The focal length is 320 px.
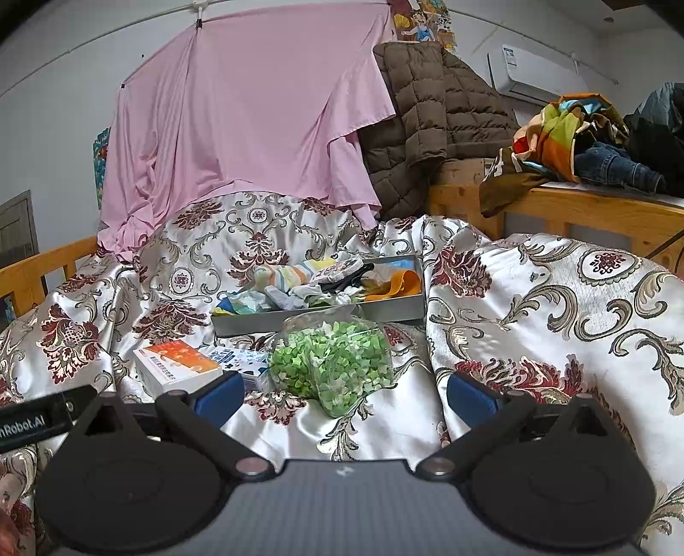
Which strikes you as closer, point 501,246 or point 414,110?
point 501,246

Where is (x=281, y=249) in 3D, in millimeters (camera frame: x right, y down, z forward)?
(-163, -121, 782)

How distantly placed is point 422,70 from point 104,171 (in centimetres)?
127.6

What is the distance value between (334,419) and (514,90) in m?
1.807

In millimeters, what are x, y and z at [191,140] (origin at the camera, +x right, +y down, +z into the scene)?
(-629, -634, 1061)

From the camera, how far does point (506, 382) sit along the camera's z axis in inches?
10.44

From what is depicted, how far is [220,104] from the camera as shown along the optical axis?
1.027 m

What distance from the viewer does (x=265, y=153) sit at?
112.1cm

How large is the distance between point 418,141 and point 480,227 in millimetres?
302

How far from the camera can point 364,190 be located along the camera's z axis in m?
0.928

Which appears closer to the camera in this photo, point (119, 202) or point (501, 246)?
point (501, 246)

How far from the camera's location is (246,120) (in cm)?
107.1

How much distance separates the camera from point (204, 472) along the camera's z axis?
0.049m

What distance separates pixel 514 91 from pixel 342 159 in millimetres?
1195

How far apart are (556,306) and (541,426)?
300 millimetres

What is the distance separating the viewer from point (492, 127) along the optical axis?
0.822m

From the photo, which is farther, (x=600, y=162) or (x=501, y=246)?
(x=501, y=246)

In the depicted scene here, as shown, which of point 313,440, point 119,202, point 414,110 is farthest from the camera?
point 119,202

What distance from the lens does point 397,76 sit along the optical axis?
79.6 centimetres

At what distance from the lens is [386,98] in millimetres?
837

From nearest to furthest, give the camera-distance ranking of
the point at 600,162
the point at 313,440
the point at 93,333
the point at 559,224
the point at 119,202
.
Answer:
the point at 313,440
the point at 600,162
the point at 93,333
the point at 559,224
the point at 119,202

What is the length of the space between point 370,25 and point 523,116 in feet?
3.209

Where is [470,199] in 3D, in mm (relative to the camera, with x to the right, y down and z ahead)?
(294, -233, 692)
